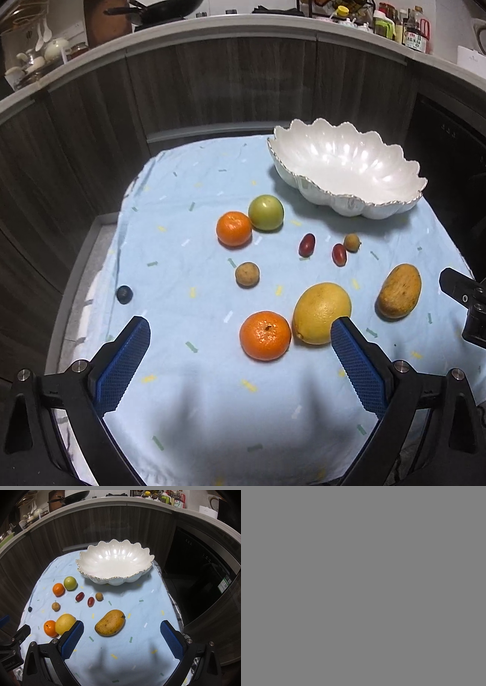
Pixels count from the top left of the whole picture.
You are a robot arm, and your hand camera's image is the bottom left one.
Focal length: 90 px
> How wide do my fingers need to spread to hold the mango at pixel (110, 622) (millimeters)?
I'd estimate 48 millimeters.
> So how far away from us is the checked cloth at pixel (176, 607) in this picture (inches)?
The camera is 10 inches from the checked cloth at pixel (176, 607).
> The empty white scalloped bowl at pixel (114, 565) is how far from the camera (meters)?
Depth: 0.36 meters.
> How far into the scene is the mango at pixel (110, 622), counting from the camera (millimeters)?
193 millimeters or so.
